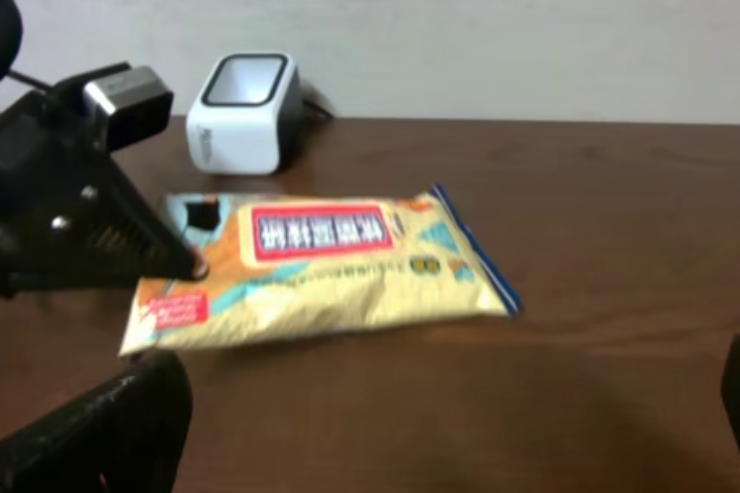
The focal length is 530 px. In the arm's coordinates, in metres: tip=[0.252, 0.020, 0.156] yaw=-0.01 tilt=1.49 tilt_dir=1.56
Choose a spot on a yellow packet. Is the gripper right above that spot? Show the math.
Yellow packet: at (326, 265)
Where the gripper would land: below the image
Error right in the image ≈ -0.070 m
Error up in the image ≈ 0.181 m
Image right, in the arm's axes = (cos(yaw), sin(yaw)) = (cos(-0.01), sin(-0.01)) = (1.000, -0.010)
Image up, in the arm's axes = (-sin(yaw), cos(yaw)) = (0.010, 1.000)
Move = error right · image right + error up · image up = -0.070 · (1.000, -0.010) + 0.181 · (0.010, 1.000) = (-0.068, 0.182) m
Goal = tip + move = (0.252, 0.020) + (-0.068, 0.182) = (0.184, 0.202) m
Length of the move = √((-0.068)² + 0.182²) = 0.194 m
Lined up (within 0.02 m)? 0.194 ≥ 0.02, so no
